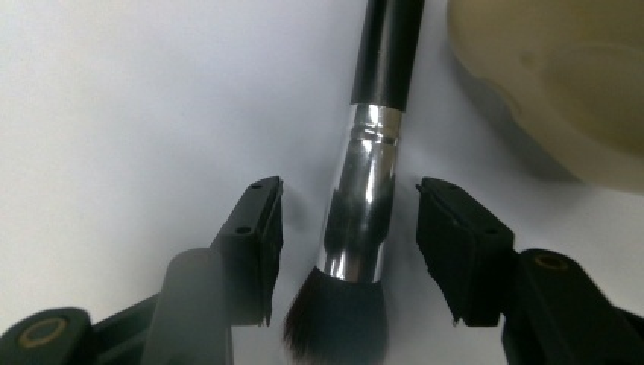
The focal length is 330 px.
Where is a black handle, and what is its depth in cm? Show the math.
Position in the image: (394, 15)
Endpoints: (360, 47), (414, 56)
Size in pixels = √((414 - 360)² + (56 - 47)²) = 55 px
Actual size ≈ 1.6 cm
Distance = focal length × actual size / size in pixels = 330 × 1.6 / 55 = 9.6 cm
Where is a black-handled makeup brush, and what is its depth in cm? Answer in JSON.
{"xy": [336, 335], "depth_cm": 9.2}
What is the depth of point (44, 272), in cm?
12.4
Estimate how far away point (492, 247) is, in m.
0.066
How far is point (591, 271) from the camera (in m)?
0.110
